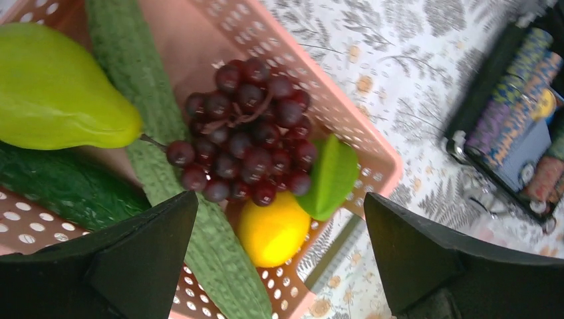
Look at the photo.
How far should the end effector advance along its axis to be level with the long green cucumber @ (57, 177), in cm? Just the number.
3.4
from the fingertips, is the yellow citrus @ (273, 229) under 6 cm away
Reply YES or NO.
NO
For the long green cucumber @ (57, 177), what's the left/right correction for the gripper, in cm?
left: 15.2
